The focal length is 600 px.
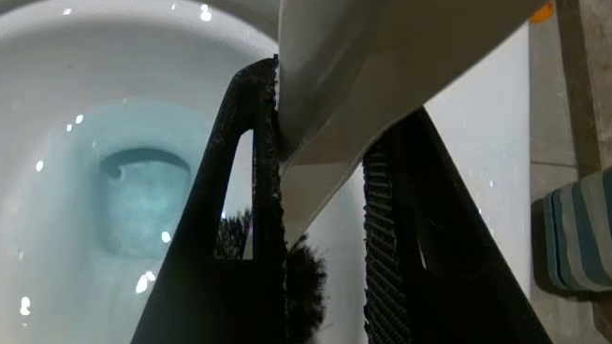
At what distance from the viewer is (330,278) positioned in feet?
1.025

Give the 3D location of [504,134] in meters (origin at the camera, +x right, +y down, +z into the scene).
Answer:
(0.088, -0.017, 0.275)

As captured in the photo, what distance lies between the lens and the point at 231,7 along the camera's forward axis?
0.965ft

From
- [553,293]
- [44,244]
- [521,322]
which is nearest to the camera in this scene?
[521,322]

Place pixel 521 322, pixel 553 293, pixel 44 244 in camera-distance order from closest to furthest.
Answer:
pixel 521 322, pixel 44 244, pixel 553 293

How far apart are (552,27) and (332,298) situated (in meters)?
0.590

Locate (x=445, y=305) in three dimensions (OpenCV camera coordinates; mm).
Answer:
(18, 17, 83)

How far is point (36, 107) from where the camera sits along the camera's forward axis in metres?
0.335

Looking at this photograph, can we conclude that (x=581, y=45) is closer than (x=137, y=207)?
No

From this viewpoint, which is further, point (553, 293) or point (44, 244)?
point (553, 293)

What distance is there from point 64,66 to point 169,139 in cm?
8.2

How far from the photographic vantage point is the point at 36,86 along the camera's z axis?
325mm

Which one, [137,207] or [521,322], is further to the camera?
[137,207]

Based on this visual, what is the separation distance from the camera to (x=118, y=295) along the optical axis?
386mm

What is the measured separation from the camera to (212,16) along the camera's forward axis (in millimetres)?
304

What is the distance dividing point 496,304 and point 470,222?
1.4cm

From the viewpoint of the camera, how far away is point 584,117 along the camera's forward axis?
70.7cm

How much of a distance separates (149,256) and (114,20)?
6.61 inches

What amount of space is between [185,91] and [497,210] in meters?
0.179

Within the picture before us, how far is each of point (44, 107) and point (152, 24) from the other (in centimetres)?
8.8

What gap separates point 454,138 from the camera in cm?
27.1

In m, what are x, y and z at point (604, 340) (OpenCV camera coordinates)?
(0.318, 0.180, 0.688)

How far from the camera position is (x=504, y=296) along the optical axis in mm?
83
